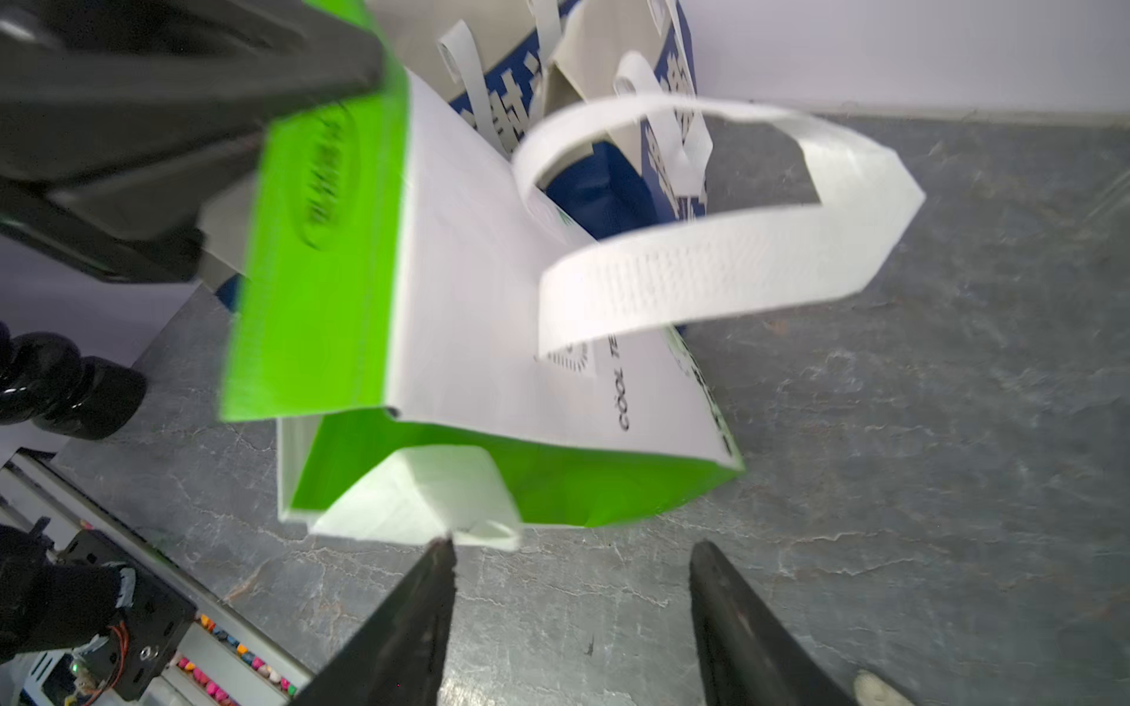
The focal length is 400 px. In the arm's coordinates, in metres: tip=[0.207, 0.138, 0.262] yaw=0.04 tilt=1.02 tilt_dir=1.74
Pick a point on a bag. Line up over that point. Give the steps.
Bag: at (489, 306)
Going straight down, the gripper lands at: (638, 589)
Error right in the picture ≈ -0.019 m
Error up in the picture ≈ 0.060 m
Picture right, in the arm's axes = (cos(yaw), sin(yaw)) = (cos(0.04), sin(0.04)) = (0.999, 0.040)
Picture up, in the arm's axes = (-sin(yaw), cos(yaw)) = (-0.040, 0.999)
Move = error right · picture right + error up · picture up = -0.019 · (0.999, 0.040) + 0.060 · (-0.040, 0.999) = (-0.021, 0.059) m
New position = tip + move = (0.207, 0.138) + (-0.021, 0.059) = (0.186, 0.197) m
Distance to move = √((-0.021)² + 0.059²) = 0.063 m
Lined up before the move (within 0.02 m)? 0.063 ≥ 0.02, so no
